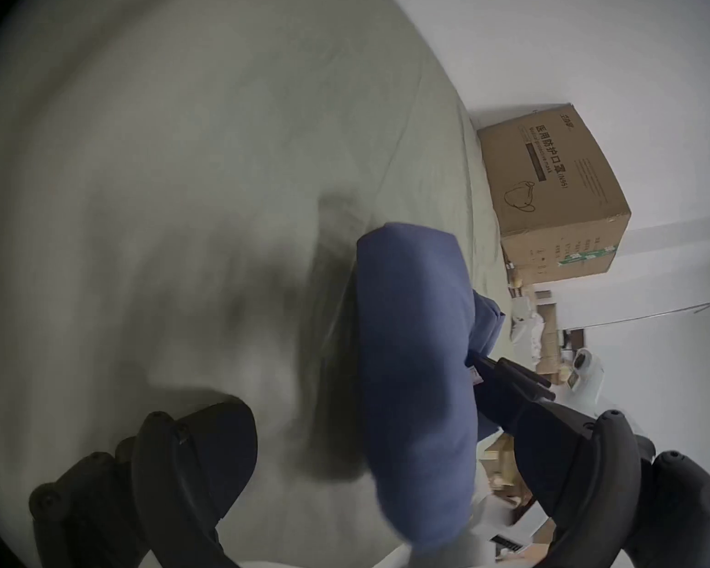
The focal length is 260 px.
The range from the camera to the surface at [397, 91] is 10.1 inches.
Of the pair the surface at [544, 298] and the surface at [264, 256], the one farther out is the surface at [544, 298].
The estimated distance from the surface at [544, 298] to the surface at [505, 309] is 94.5 inches.
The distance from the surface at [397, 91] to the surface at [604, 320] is 123.0 inches.
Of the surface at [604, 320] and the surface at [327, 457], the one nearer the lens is the surface at [327, 457].
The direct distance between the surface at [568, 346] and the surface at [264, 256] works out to 124.6 inches.
